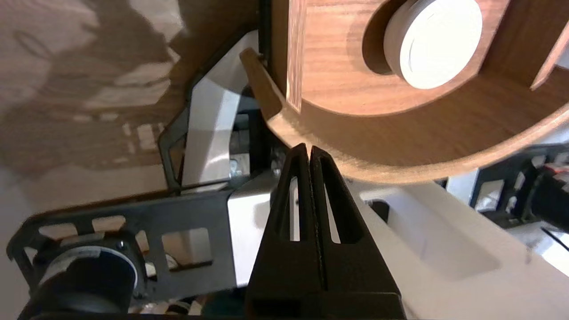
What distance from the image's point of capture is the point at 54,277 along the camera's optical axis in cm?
29.1

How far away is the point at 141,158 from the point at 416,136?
803mm

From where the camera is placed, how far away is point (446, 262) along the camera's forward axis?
31.3 centimetres

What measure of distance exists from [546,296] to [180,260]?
0.38 m

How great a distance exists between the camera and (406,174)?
27.3 centimetres

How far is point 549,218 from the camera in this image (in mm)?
462

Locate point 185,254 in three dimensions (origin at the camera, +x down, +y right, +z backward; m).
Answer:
(0.122, -0.133, -0.392)

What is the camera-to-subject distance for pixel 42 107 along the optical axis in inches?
28.83

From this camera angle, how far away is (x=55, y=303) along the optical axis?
0.873 feet

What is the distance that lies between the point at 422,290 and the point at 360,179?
100 millimetres

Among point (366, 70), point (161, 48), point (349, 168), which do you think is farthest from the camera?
point (161, 48)

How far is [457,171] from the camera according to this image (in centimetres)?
28.5

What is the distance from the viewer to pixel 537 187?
468mm

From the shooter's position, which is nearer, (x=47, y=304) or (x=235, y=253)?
(x=47, y=304)

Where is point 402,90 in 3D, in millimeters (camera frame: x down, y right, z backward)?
(-86, 139, -340)

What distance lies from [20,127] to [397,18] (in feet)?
3.05

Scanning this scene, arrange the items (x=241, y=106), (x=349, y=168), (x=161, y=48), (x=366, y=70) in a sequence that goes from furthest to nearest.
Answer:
1. (x=161, y=48)
2. (x=241, y=106)
3. (x=366, y=70)
4. (x=349, y=168)

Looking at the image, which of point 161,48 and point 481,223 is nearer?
point 481,223

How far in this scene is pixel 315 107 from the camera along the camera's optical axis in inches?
12.63

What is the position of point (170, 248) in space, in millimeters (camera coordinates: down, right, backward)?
(113, -151, -386)

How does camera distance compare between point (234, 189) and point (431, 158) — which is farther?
point (234, 189)

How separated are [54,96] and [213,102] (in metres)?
0.48

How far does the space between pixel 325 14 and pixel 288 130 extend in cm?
13.8
